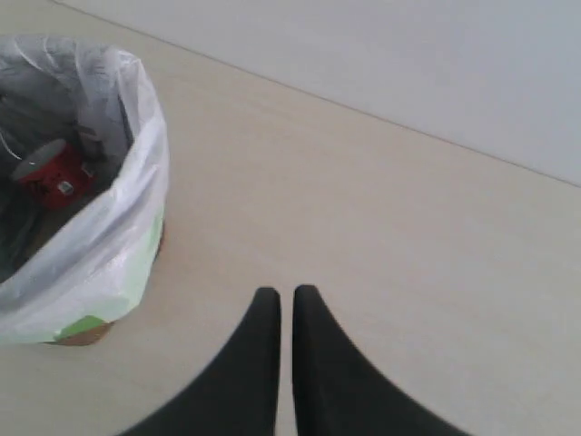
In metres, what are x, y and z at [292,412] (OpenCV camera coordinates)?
(0.004, 0.228, 0.484)

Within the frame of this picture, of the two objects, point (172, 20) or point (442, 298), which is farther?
point (172, 20)

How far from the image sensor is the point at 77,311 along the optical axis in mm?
308

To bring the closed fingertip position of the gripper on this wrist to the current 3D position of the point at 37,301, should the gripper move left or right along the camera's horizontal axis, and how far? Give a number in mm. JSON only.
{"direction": "left", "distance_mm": 160}

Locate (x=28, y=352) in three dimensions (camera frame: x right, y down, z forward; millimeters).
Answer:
(-284, 166, 492)

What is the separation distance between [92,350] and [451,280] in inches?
16.87

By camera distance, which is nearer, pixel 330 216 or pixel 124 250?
pixel 124 250

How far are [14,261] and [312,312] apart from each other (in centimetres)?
53.4

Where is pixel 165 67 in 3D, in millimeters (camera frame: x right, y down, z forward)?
(-192, -206, 698)

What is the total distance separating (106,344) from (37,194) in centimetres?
18.4

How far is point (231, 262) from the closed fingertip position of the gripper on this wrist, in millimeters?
443

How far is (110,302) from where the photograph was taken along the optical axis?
0.318m

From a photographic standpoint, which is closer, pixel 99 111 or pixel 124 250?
pixel 124 250

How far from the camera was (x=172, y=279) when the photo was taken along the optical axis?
0.541m

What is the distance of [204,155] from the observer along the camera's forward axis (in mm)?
626

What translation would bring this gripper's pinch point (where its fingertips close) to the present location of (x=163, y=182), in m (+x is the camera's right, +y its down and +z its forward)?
(-0.095, -0.046, 0.222)

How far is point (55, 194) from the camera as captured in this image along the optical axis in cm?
42.9

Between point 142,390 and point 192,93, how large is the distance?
413 mm

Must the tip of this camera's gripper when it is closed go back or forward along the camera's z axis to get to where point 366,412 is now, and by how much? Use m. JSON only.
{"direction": "back", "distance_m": 0.056}

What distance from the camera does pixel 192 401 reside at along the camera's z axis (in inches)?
2.69

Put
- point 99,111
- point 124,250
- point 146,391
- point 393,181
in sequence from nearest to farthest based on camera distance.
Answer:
point 124,250 < point 99,111 < point 146,391 < point 393,181

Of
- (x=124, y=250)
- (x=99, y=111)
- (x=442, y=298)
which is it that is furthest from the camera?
(x=442, y=298)

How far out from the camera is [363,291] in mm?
548

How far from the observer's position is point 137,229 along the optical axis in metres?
0.320

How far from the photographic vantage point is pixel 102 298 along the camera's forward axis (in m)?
0.311

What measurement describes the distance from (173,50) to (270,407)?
724mm

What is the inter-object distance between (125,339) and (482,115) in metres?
0.516
